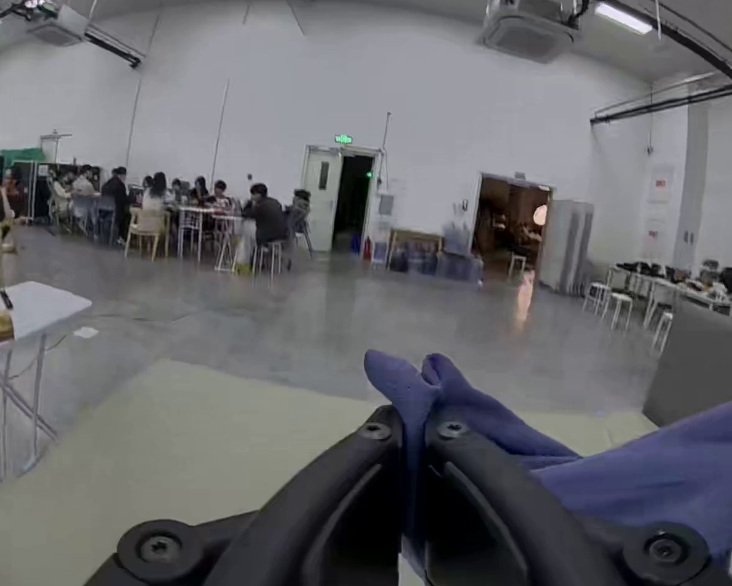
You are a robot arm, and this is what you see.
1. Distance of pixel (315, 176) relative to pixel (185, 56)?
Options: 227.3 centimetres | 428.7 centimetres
428.7 centimetres
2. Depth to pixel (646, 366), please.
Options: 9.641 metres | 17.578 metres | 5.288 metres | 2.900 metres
2.900 metres
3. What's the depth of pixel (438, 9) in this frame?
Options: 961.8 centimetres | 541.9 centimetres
541.9 centimetres
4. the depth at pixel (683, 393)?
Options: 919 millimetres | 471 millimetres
919 millimetres
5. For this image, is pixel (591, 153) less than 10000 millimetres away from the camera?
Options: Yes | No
Yes
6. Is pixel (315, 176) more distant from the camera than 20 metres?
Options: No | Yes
No
